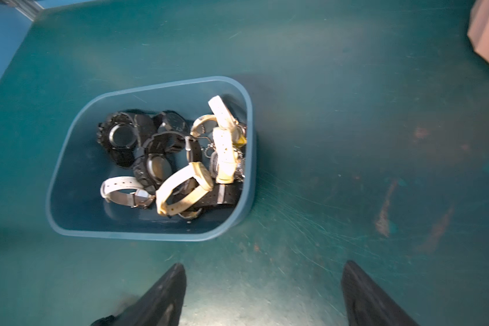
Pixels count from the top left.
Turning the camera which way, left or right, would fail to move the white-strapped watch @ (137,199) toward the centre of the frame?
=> Right
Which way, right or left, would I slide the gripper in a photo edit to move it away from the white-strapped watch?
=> Right
